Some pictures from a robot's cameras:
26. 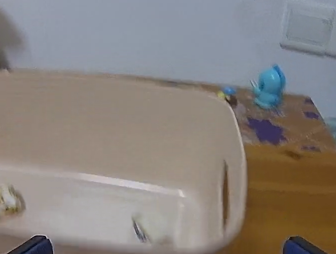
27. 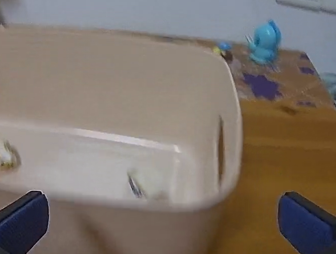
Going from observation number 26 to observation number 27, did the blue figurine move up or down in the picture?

Up.

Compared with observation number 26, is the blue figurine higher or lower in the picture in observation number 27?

Higher.

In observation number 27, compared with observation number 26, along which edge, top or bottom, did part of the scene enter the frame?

Bottom.

